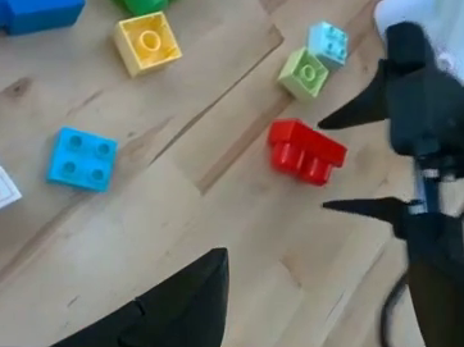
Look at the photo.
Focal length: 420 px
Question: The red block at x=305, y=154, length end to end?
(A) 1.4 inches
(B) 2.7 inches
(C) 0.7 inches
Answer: (B) 2.7 inches

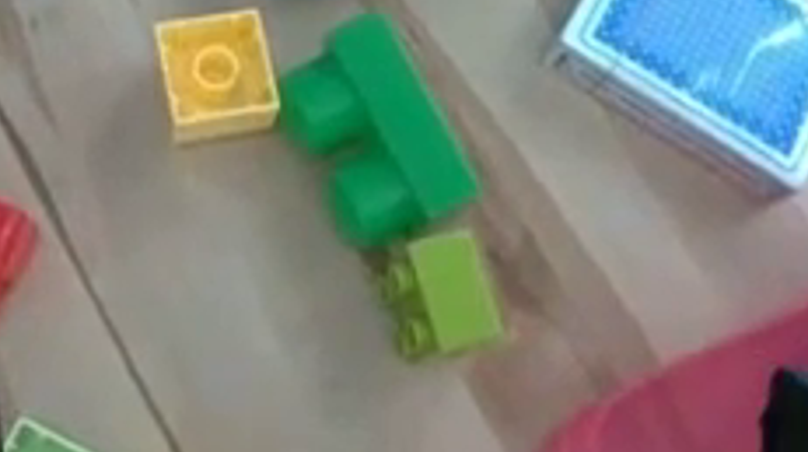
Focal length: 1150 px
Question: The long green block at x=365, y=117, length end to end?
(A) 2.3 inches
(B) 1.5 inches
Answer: (A) 2.3 inches

